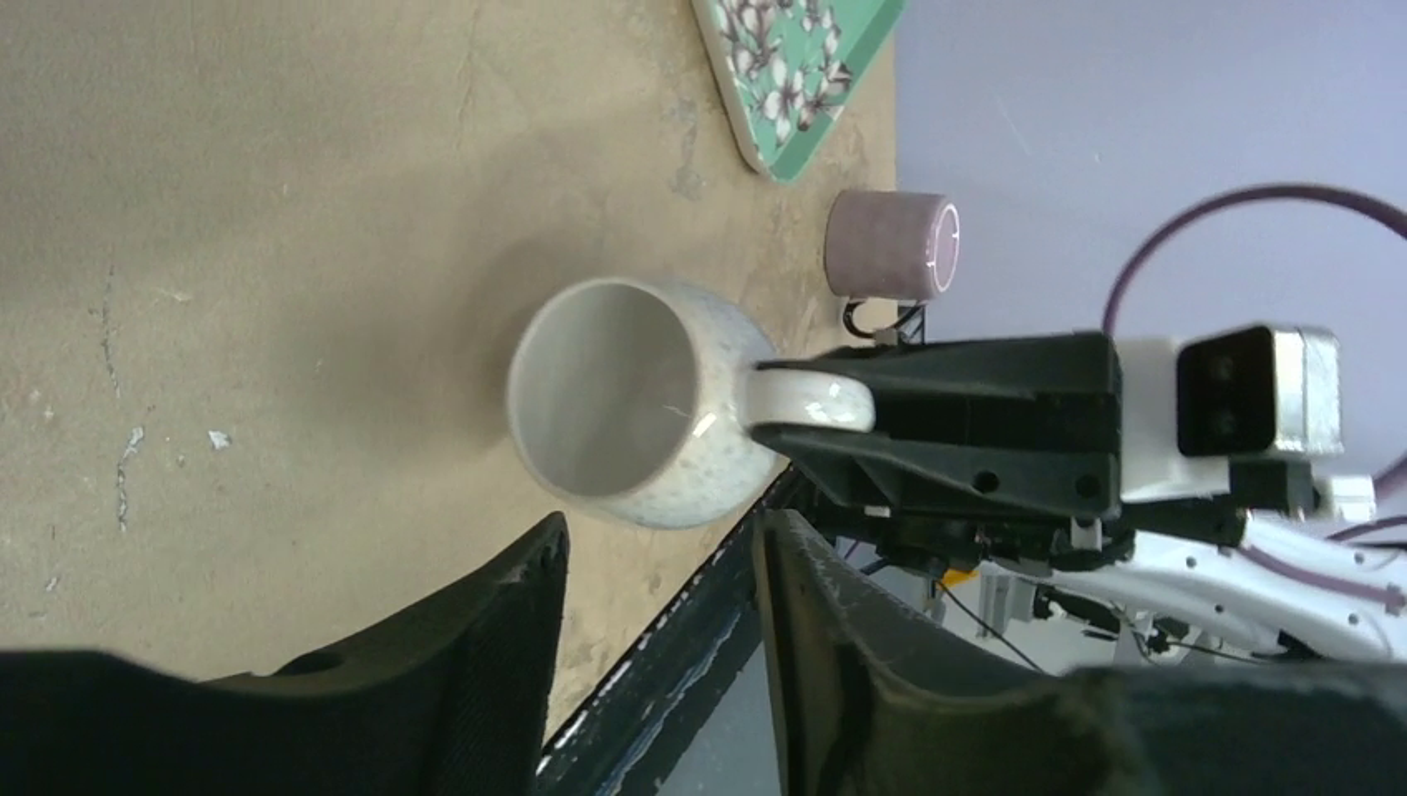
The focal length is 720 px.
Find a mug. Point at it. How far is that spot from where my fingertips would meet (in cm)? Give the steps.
Where the fingertips would meet: at (676, 525), depth ≈ 14.8 cm
Mug: at (621, 400), depth ≈ 26.6 cm
Forward = object depth - fingertip depth = 26.6 - 14.8 = 11.8 cm
Right of the fingertips ≈ -2.7 cm
Down from the fingertips ≈ -2.7 cm
Total distance = sqrt(forward^2 + right^2 + down^2) = sqrt(11.8^2 + (-2.7)^2 + (-2.7)^2) = 12.4 cm
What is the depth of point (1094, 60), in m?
0.60
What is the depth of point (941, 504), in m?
0.27
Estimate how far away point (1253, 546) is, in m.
0.41
